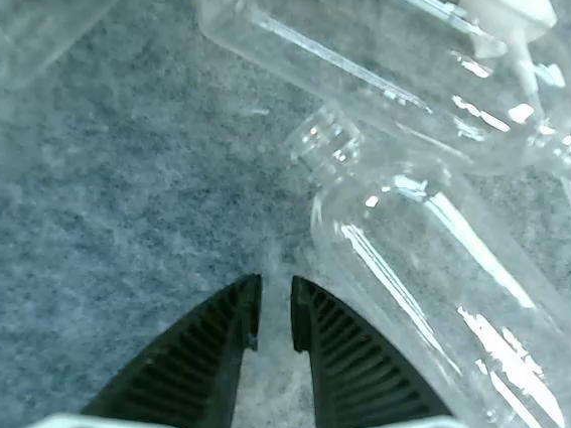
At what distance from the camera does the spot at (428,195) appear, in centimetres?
13.9 cm

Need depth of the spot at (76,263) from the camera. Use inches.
4.9 in

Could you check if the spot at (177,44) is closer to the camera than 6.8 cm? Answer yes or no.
no

